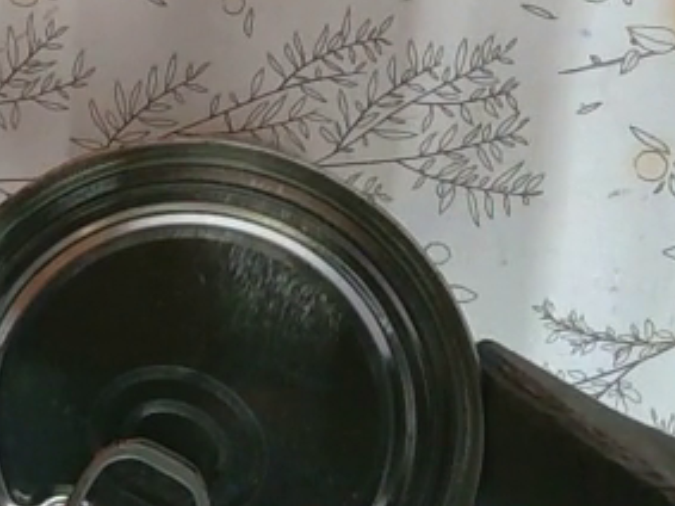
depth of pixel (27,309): 5in.
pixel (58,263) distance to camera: 5in.
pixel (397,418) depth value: 5in.
